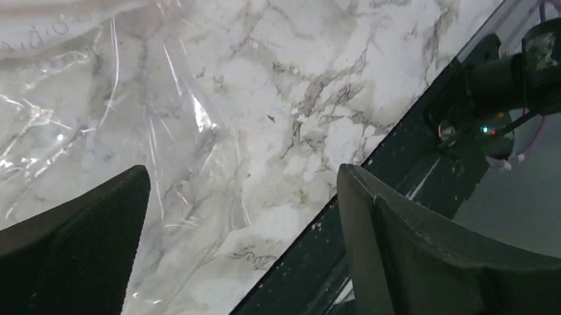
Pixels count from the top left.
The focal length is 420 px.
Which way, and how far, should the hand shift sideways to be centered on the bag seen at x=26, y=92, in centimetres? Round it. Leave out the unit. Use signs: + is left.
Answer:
+14
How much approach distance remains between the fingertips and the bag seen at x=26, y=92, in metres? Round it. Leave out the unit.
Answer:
0.10
